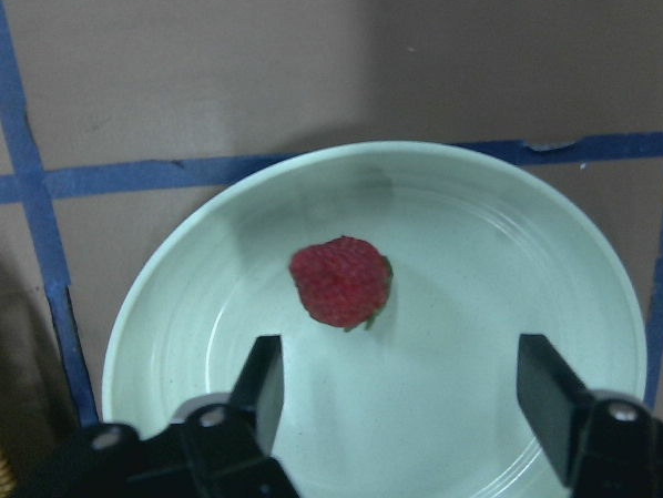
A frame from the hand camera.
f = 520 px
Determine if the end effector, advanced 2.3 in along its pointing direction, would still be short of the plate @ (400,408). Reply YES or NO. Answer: NO
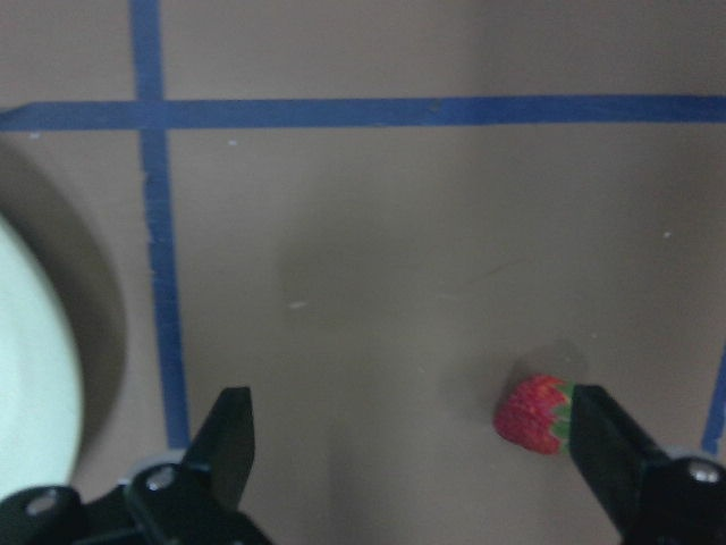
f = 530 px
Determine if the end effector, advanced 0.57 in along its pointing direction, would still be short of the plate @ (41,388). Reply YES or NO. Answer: YES
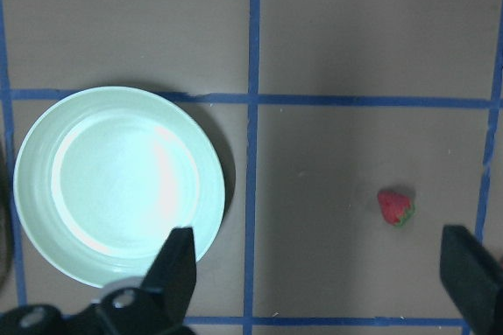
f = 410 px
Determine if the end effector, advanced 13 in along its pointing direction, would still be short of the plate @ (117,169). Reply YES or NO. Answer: NO
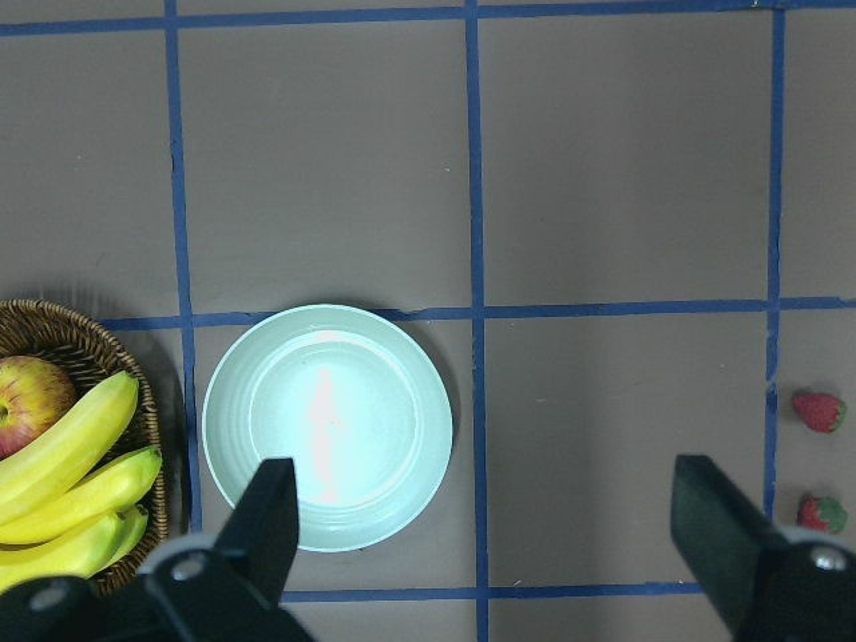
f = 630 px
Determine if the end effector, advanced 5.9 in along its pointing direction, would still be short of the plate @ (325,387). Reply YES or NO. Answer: YES
